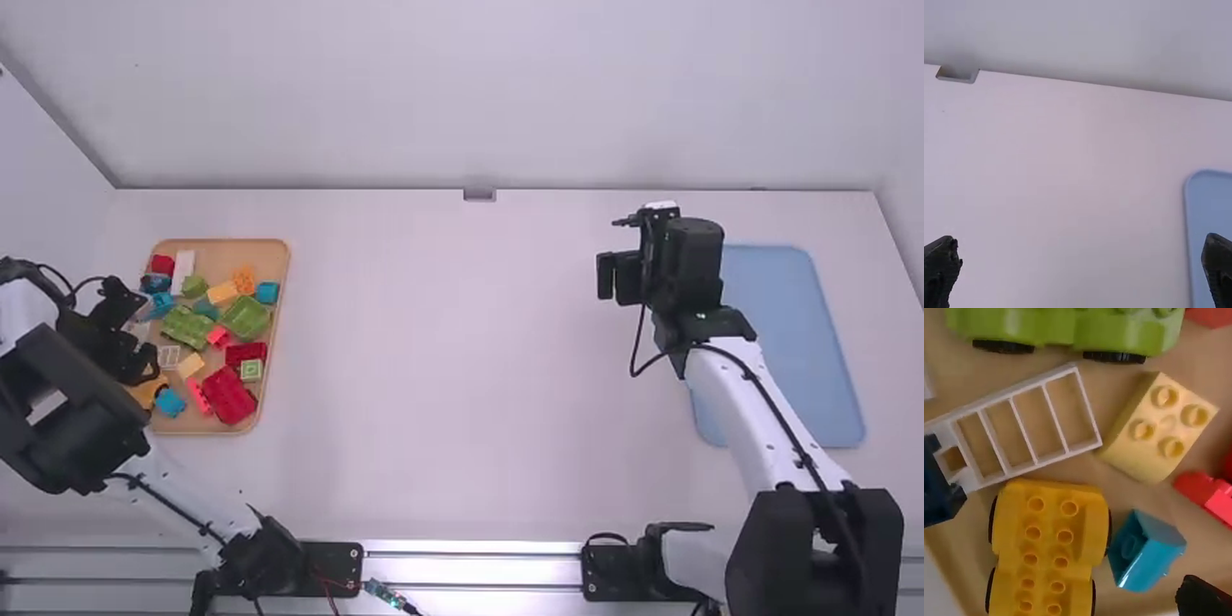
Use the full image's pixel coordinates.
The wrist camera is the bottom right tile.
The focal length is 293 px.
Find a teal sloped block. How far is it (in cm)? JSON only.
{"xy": [1144, 550], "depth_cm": 14.7}
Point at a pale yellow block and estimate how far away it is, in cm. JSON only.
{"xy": [1158, 427], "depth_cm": 13.0}
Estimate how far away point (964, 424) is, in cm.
15.1
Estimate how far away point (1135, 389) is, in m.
0.144
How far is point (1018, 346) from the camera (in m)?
0.122
